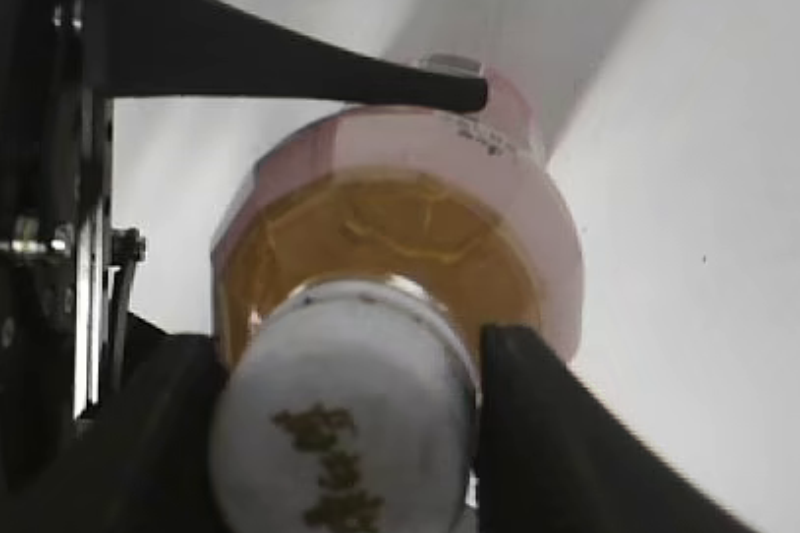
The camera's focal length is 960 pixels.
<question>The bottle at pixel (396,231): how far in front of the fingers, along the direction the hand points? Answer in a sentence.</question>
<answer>For the fingertips to be even with the bottle at pixel (396,231), the arm must advance 2 centimetres.</answer>
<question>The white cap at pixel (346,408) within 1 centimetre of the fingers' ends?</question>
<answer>No.</answer>
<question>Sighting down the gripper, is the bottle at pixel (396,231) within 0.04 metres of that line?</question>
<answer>Yes.</answer>
